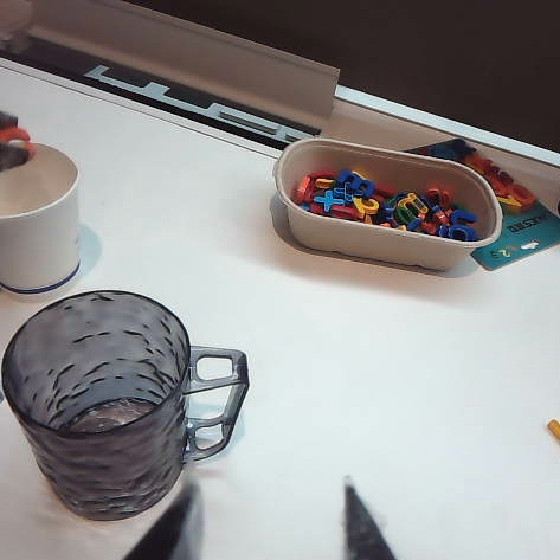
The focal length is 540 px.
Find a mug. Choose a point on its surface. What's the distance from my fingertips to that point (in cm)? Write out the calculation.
Where the fingertips would meet: pixel (269, 492), depth ≈ 9.6 cm
Mug: pixel (100, 397), depth ≈ 31.0 cm
Ahead = object depth - fingertip depth = 31.0 - 9.6 = 21.4 cm
Right of the fingertips ≈ -11.7 cm
Down from the fingertips ≈ 2.9 cm
Distance = √(ahead² + right² + down²) = √(21.4² + (-11.7)² + 2.9²) = 24.6 cm
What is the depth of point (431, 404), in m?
0.36
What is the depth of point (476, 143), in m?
0.62
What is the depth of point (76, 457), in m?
0.23
